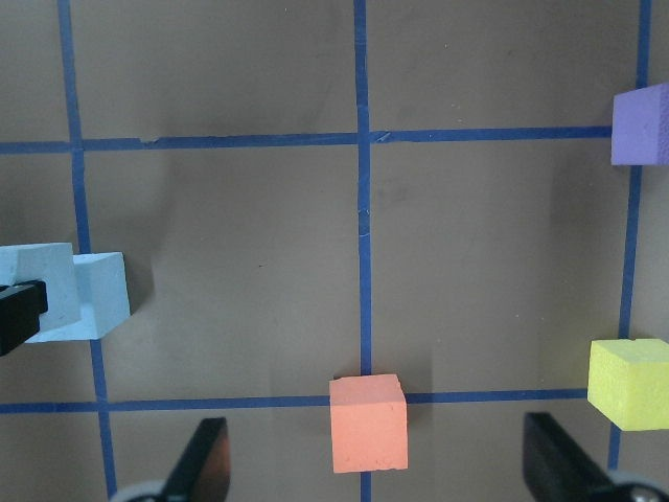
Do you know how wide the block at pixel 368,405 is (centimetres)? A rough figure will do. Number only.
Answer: 6
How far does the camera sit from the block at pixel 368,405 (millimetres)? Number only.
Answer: 385
